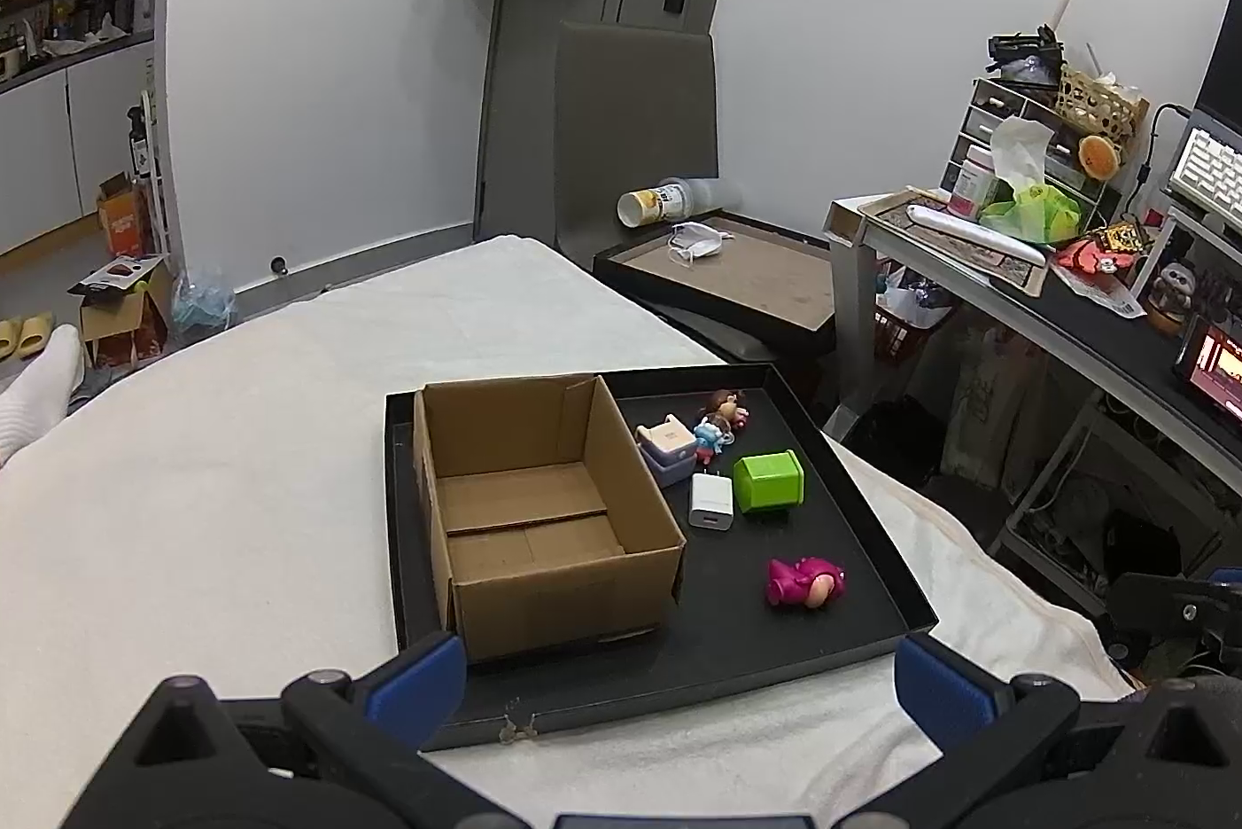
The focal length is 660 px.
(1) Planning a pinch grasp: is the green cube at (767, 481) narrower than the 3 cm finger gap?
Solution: No
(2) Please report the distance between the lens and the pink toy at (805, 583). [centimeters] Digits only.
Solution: 52.1
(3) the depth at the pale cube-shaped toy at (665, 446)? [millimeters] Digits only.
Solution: 579
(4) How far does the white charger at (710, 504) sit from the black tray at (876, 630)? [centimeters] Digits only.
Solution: 18.2
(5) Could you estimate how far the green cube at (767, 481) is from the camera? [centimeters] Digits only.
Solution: 57.4
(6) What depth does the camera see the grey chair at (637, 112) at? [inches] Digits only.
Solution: 41.2
